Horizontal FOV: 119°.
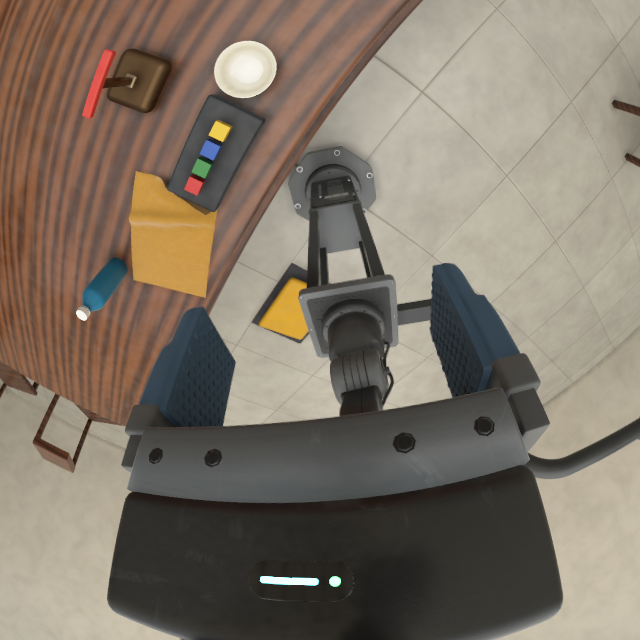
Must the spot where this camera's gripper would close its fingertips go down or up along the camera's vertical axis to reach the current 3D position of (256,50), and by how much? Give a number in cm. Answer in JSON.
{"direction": "up", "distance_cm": 47.6}

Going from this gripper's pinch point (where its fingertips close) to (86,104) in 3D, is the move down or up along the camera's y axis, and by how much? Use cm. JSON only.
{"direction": "up", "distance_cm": 34.5}

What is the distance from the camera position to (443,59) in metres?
0.882

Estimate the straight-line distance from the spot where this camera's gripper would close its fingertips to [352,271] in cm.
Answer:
152.4

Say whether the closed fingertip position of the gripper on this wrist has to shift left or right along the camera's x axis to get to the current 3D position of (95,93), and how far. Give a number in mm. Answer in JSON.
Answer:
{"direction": "left", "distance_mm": 352}

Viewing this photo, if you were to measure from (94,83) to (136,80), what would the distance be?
112mm

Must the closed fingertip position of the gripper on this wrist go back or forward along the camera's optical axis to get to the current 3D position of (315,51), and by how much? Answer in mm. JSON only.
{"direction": "forward", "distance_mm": 274}

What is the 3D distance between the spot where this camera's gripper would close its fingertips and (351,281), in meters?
0.461

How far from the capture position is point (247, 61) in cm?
40.8

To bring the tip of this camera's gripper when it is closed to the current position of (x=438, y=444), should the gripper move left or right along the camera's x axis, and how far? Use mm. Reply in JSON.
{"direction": "right", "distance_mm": 23}

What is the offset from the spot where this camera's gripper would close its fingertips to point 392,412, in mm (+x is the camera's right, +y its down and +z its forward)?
(15, 21, -67)

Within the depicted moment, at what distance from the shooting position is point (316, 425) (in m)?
0.066

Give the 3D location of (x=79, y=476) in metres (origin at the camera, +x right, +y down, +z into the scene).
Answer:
(-3.126, 2.034, 2.765)

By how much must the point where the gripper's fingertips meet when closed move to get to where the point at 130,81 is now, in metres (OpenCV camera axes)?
(-0.344, -0.431, 0.230)

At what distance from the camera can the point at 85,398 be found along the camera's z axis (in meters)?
1.174

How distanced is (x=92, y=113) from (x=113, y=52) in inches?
4.25

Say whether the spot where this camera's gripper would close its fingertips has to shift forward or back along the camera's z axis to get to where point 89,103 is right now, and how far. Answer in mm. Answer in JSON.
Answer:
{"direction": "forward", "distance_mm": 172}

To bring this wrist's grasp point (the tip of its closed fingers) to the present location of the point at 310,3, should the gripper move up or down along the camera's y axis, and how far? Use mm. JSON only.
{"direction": "up", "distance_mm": 559}

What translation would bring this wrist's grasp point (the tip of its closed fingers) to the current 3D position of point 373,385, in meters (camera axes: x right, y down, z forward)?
(0.085, 0.105, 0.350)
